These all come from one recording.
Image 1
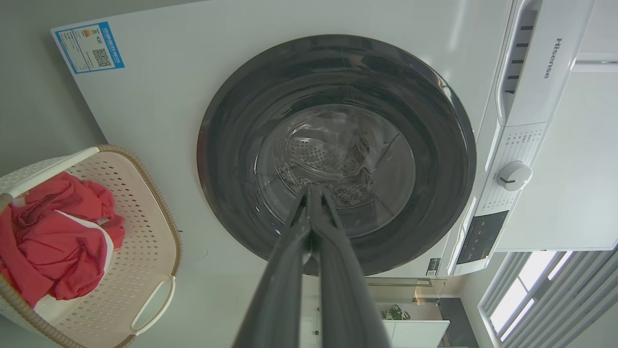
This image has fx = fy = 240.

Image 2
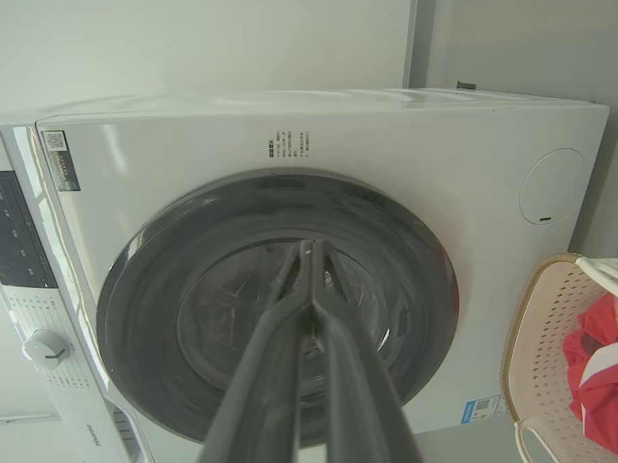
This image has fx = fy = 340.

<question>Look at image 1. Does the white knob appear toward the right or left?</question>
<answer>Right.</answer>
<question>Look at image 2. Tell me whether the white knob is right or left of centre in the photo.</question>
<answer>Left.</answer>
